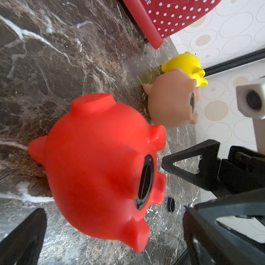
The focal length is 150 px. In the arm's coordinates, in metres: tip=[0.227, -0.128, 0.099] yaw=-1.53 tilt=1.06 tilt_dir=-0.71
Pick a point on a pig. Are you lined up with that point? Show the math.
Pig: at (96, 164)
Spot straight below the gripper: (108, 214)
Offset right in the picture ≈ -0.012 m
Offset up in the picture ≈ 0.031 m
Picture right, in the arm's axes = (cos(yaw), sin(yaw)) = (cos(-1.53), sin(-1.53)) = (0.041, -0.999)
Picture up, in the arm's axes = (-sin(yaw), cos(yaw)) = (0.999, 0.041)
Move = offset right · picture right + offset up · picture up = -0.012 · (0.041, -0.999) + 0.031 · (0.999, 0.041) = (0.030, 0.013) m
Target = tip + move = (0.227, -0.128) + (0.030, 0.013) = (0.257, -0.115) m
Length of the move = √(0.030² + 0.013²) = 0.033 m
Lined up (within 0.02 m)? 0.033 ≥ 0.02, so no
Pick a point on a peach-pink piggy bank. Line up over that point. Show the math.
Peach-pink piggy bank: at (170, 103)
Spot straight below the gripper: (108, 214)
Offset right in the picture ≈ 0.207 m
Offset up in the picture ≈ 0.146 m
Picture right, in the arm's axes = (cos(yaw), sin(yaw)) = (cos(-1.53), sin(-1.53)) = (0.041, -0.999)
Picture up, in the arm's axes = (-sin(yaw), cos(yaw)) = (0.999, 0.041)
Move = offset right · picture right + offset up · picture up = 0.207 · (0.041, -0.999) + 0.146 · (0.999, 0.041) = (0.154, -0.201) m
Target = tip + move = (0.227, -0.128) + (0.154, -0.201) = (0.381, -0.329) m
Length of the move = √(0.154² + (-0.201)²) = 0.253 m
Lined up to begin with (within 0.02 m)? 0.253 ≥ 0.02, so no
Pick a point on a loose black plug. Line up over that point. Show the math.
Loose black plug: at (170, 204)
Spot straight below the gripper: (108, 214)
Offset right in the picture ≈ 0.334 m
Offset up in the picture ≈ -0.060 m, after correcting for the viewing angle (in raw pixels, the point is above the landing spot)
Picture right, in the arm's axes = (cos(yaw), sin(yaw)) = (cos(-1.53), sin(-1.53)) = (0.041, -0.999)
Picture up, in the arm's axes = (-sin(yaw), cos(yaw)) = (0.999, 0.041)
Move = offset right · picture right + offset up · picture up = 0.334 · (0.041, -0.999) + (-0.060) · (0.999, 0.041) = (-0.046, -0.336) m
Target = tip + move = (0.227, -0.128) + (-0.046, -0.336) = (0.181, -0.464) m
Length of the move = √((-0.046)² + (-0.336)²) = 0.339 m
Lined up to begin with (within 0.02 m)? 0.339 ≥ 0.02, so no
